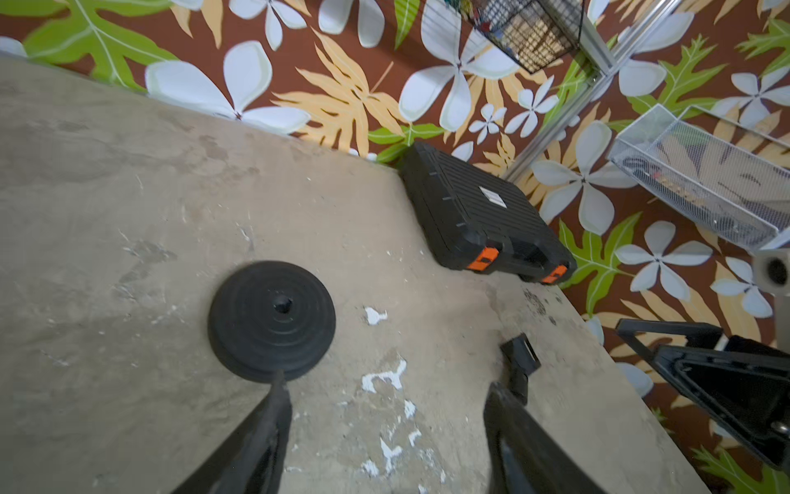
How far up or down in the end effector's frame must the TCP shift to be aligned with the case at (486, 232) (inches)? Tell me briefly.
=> It's 4.0 inches down.
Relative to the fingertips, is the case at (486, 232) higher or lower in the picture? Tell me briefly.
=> In the picture, the case at (486, 232) appears higher than the fingertips.
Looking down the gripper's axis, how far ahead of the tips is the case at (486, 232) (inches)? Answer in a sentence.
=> The axial distance from the jaws to the case at (486, 232) is 13.8 inches.
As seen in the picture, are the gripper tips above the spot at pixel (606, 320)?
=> No.
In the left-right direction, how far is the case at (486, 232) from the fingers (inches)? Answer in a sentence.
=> Centering the tool tip on the case at (486, 232) calls for a sideways translation of 6.1 inches right.
